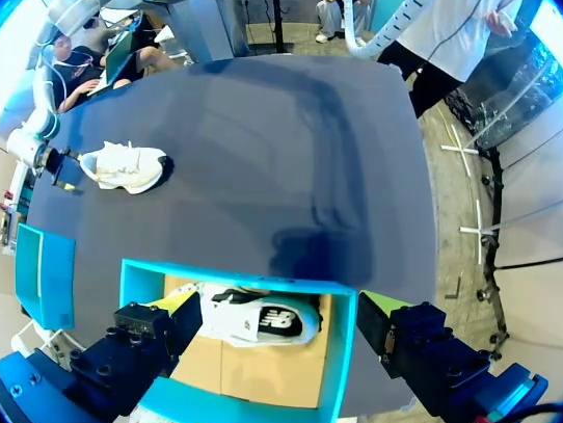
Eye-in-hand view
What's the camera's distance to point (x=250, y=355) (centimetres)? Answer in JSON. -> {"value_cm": 37.0}
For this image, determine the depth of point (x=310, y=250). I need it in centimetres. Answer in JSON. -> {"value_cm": 42.0}
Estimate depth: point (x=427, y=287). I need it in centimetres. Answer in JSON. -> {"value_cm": 37.8}
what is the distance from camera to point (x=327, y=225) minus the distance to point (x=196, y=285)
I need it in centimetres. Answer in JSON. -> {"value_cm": 5.9}
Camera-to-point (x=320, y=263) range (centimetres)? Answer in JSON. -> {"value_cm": 41.2}
